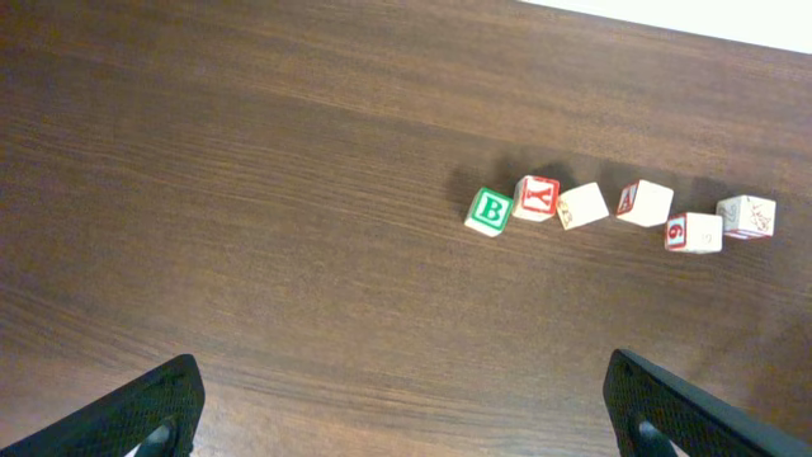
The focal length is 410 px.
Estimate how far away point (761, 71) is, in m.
0.404
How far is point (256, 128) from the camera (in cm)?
39.2
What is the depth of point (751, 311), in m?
0.369
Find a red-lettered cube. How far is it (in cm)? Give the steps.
Location: (534, 196)
Edges: (513, 195), (556, 202)
Size in pixels = √((556 - 513)² + (202 - 195)²) = 44 px
Real size ≈ 3.6 cm
Distance from the camera = focal length × real size / size in pixels = 410 × 3.6 / 44 = 33.5 cm
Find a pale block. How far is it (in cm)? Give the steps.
Location: (643, 207)
Edges: (639, 223), (651, 183)
Size in pixels = √((651 - 639)² + (223 - 183)²) = 42 px
Real size ≈ 3.6 cm
Distance from the camera = focal length × real size / size in pixels = 410 × 3.6 / 42 = 35.1 cm
